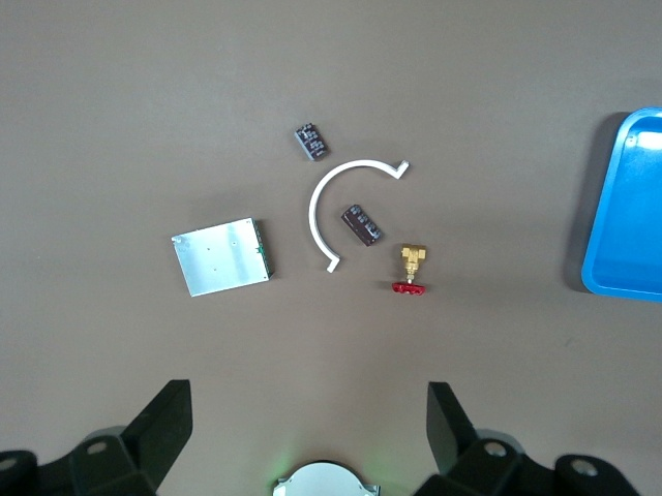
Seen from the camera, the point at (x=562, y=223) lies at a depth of 597mm.
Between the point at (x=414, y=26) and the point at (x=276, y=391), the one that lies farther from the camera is the point at (x=276, y=391).
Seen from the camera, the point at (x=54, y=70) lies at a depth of 599mm.
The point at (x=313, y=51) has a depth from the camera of 568mm.
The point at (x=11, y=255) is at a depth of 671mm.
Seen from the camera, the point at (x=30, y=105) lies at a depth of 613mm.
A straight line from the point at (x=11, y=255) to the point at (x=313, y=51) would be 602mm long.
